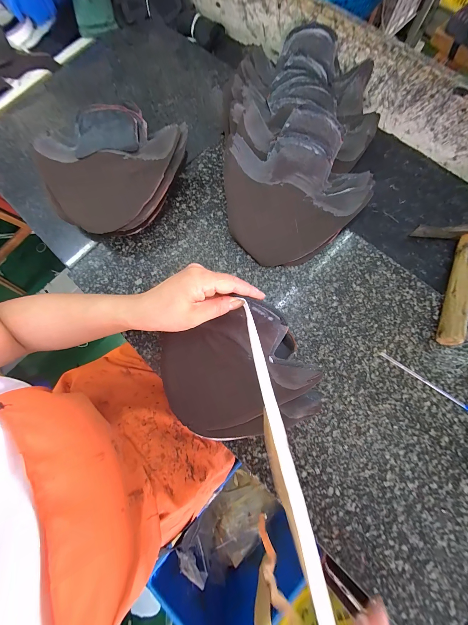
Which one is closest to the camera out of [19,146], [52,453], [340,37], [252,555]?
[52,453]

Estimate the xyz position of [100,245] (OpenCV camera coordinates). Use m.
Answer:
(-0.212, -0.107, 0.364)

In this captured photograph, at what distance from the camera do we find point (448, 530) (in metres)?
0.260

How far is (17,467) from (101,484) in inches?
2.73

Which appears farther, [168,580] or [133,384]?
[168,580]

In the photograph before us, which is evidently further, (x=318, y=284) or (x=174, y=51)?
(x=174, y=51)

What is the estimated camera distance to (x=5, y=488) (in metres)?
0.163

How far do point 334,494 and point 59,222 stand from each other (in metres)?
0.558

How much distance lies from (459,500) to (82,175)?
2.148 feet

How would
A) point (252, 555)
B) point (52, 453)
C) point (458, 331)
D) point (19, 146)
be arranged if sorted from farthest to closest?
point (252, 555) → point (19, 146) → point (458, 331) → point (52, 453)

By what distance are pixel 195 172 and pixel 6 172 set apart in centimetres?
35.9

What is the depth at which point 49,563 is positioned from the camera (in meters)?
0.156

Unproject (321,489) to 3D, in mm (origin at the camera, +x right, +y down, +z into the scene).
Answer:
(106, 213, 276)

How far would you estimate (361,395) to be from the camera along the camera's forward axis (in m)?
0.296

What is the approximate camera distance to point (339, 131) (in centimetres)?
33.4

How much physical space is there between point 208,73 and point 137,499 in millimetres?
692

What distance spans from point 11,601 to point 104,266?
0.337 m

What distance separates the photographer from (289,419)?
289mm

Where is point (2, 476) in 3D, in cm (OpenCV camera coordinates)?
(-16.7, 11.8, 16.5)

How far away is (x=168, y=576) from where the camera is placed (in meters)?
0.578

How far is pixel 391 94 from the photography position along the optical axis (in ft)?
1.194

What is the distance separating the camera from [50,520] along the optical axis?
0.553 ft
